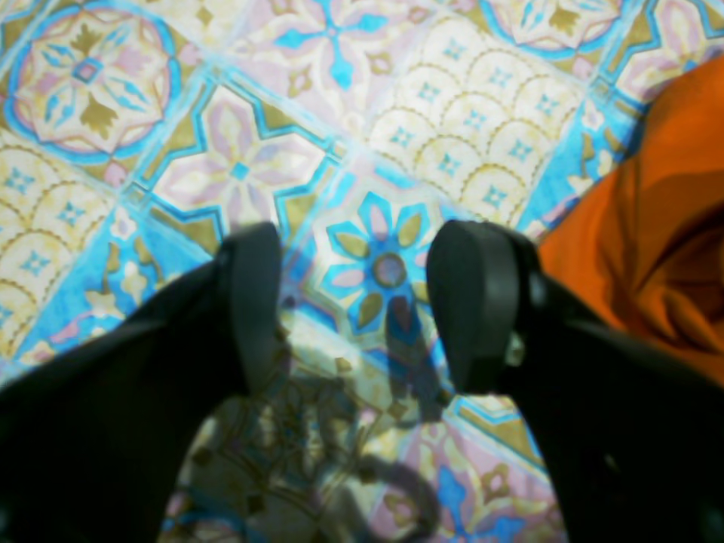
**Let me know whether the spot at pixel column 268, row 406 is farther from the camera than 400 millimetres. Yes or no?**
No

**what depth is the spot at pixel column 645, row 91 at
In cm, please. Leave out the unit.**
19.8

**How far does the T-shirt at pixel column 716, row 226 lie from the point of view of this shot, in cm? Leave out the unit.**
16.7

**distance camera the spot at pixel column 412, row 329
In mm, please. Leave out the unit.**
190

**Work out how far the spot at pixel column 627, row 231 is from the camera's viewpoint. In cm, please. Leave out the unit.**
17.5

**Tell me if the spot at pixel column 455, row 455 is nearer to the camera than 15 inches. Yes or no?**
Yes

